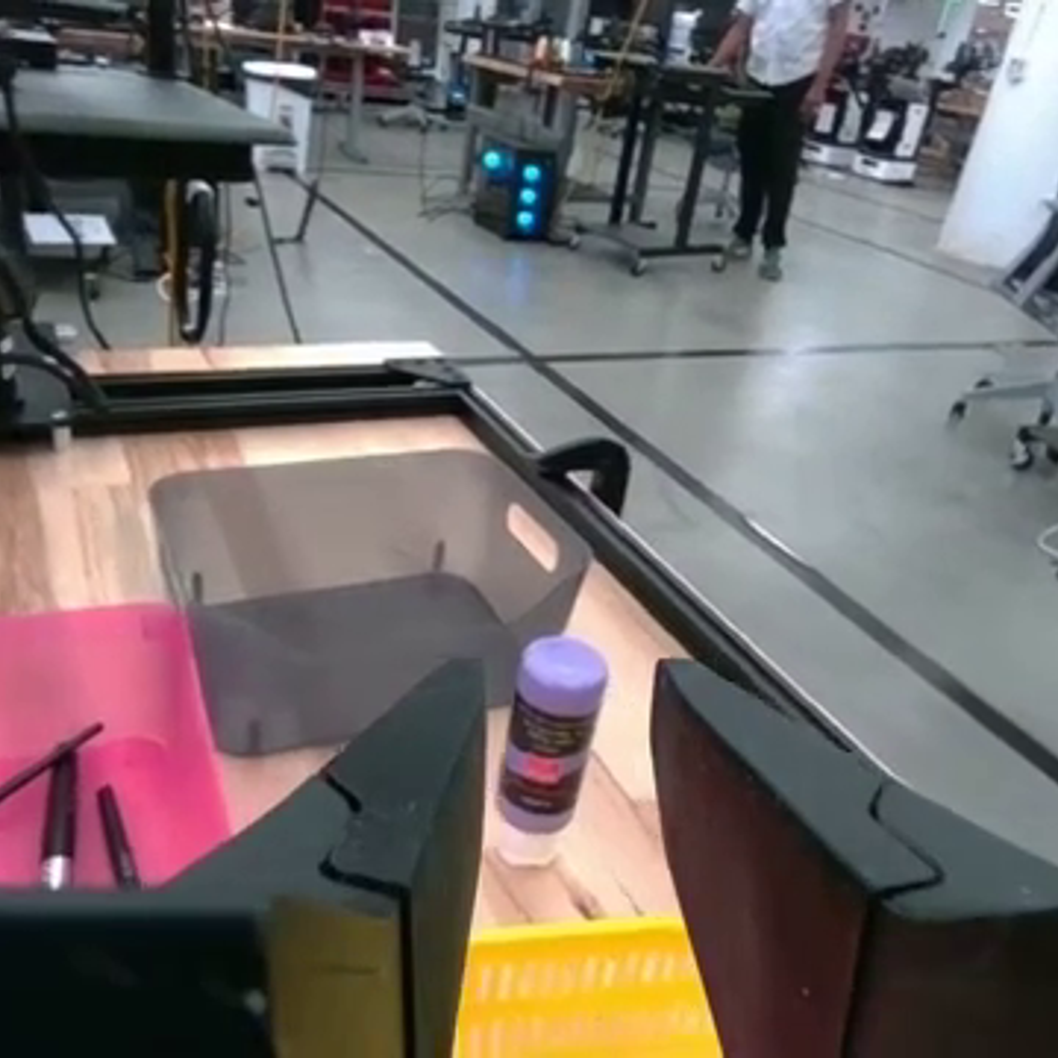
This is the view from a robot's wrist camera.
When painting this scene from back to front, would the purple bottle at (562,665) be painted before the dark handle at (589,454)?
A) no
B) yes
A
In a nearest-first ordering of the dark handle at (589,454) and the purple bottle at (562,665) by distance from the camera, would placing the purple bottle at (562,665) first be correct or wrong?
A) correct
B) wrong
A
